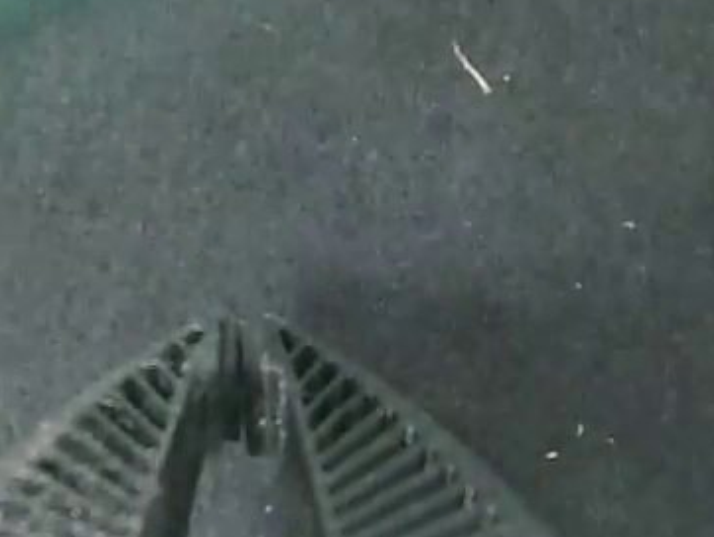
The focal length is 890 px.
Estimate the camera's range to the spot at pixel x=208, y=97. 14.0 centimeters
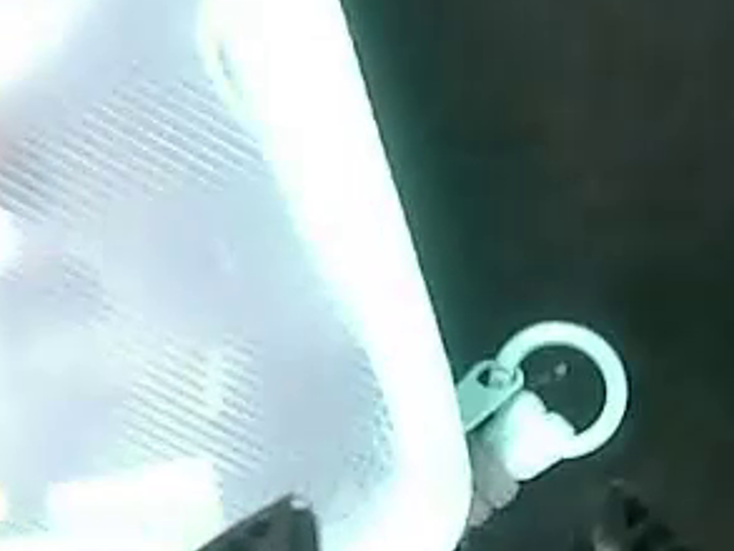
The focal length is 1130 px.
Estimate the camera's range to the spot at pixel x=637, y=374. 20.0 centimeters
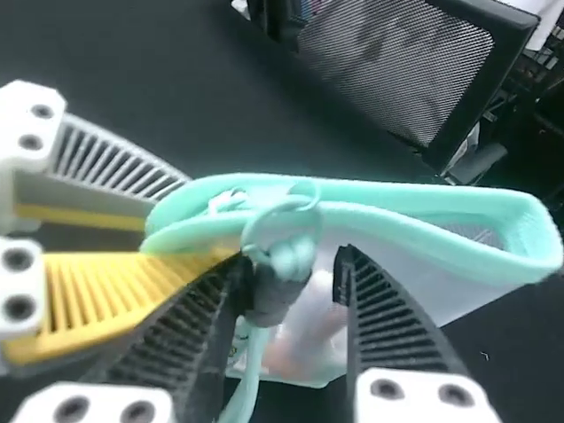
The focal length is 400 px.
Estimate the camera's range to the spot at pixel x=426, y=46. 59.9 centimeters
